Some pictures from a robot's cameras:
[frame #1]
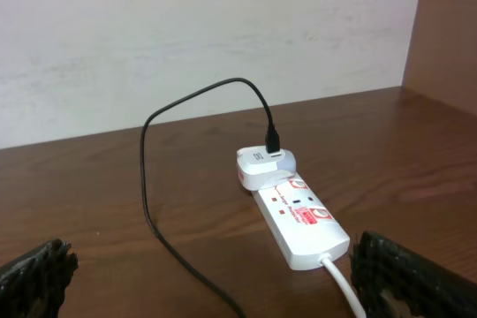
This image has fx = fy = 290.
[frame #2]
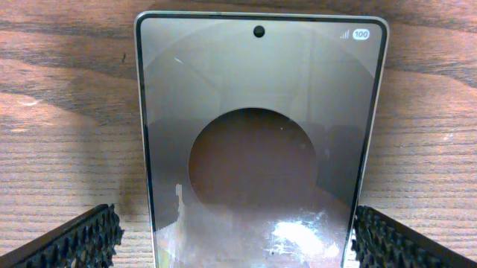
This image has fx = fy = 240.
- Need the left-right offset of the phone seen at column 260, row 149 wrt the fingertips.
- 8mm to the right
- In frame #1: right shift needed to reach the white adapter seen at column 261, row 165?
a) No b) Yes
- b)
